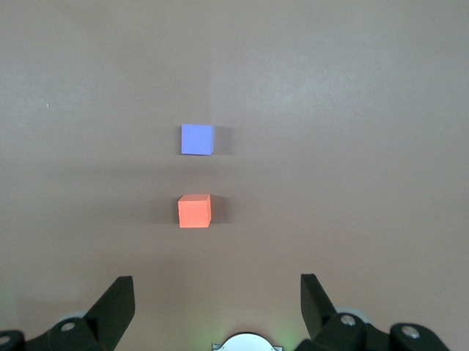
Prompt: Teleop here, how wide is the blue block at pixel (198, 135) so I can set the jaws?
Response: Approximately 6 centimeters

Prompt: How far back from the lens is the blue block at pixel (198, 135)?
Response: Approximately 58 centimeters

Prompt: Would a 3 centimeters slot accommodate the orange block at pixel (194, 208) widthwise? Reply YES or NO.
Response: NO

